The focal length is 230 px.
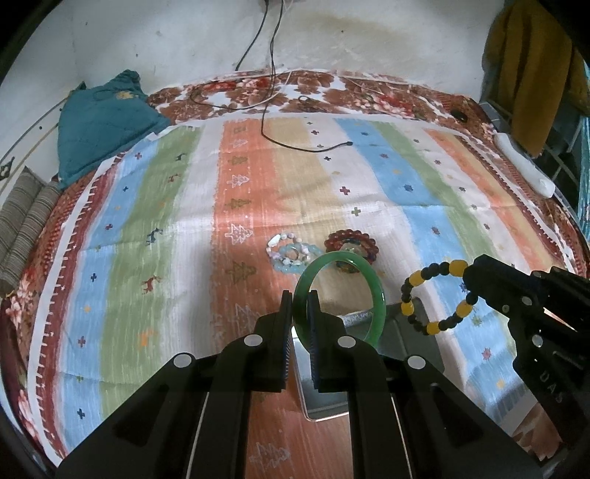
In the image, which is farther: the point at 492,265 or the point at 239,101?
the point at 239,101

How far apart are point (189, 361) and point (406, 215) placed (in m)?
0.38

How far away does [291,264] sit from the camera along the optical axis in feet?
1.00

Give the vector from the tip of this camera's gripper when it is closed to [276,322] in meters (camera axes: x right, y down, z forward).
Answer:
(-0.009, -0.001, -0.039)

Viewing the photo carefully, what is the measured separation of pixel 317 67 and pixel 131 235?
3.041 feet

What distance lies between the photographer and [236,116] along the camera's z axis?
572 millimetres

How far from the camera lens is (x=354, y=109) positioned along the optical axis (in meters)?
0.66

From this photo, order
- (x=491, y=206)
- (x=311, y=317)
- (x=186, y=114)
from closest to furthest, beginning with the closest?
(x=311, y=317)
(x=491, y=206)
(x=186, y=114)

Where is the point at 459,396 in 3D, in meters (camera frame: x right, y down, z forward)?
(0.049, 0.047, 0.044)

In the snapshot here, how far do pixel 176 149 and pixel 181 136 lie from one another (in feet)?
0.22

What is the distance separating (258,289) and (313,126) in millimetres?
468

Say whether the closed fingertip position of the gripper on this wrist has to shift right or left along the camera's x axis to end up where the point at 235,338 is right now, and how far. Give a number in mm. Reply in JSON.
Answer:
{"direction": "left", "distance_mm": 70}

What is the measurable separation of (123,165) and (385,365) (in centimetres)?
63.5

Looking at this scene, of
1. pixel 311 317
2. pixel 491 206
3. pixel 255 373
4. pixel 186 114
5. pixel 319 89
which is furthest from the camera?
pixel 319 89

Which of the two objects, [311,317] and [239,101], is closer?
[311,317]

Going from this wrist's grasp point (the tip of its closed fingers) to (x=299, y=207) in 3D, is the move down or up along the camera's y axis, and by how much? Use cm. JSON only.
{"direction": "up", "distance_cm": 9.3}

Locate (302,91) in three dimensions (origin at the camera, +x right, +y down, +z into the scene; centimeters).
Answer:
(1.2, -54.6, 68.6)

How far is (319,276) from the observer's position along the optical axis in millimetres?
300

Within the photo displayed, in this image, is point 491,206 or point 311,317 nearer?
point 311,317

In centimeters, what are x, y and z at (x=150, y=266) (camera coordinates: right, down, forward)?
(-21.9, 3.5, 28.2)

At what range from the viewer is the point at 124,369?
188mm

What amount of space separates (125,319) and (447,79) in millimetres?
1497

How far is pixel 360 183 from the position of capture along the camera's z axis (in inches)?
16.29

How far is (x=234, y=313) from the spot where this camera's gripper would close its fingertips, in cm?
15.0

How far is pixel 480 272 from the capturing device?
0.10 metres

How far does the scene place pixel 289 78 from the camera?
28.26 inches

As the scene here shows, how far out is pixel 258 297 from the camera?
0.883ft
